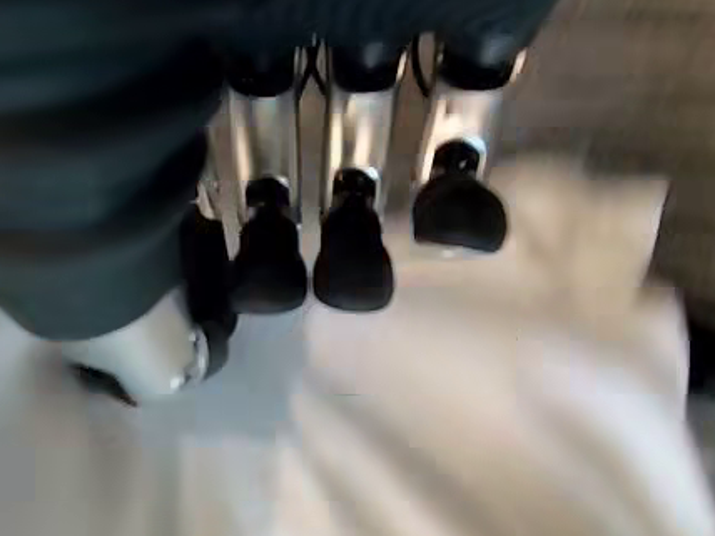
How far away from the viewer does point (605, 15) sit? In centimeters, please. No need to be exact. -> Roughly 59cm from the viewpoint.
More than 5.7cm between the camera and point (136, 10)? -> Yes
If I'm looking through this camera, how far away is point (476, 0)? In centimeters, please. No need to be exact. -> I'd say 15cm.
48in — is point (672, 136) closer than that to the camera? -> Yes
